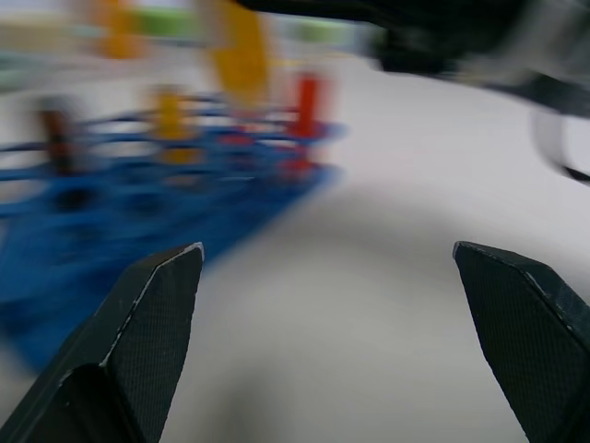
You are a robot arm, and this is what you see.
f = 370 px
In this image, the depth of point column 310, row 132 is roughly twenty-seven centimetres.
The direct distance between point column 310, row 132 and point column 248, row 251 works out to ten centimetres.
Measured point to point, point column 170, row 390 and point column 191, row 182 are sixteen centimetres apart.
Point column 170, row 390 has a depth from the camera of eight centimetres.
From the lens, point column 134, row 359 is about six centimetres away.
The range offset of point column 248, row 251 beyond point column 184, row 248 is fourteen centimetres.
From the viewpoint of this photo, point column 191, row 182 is twenty-two centimetres away.
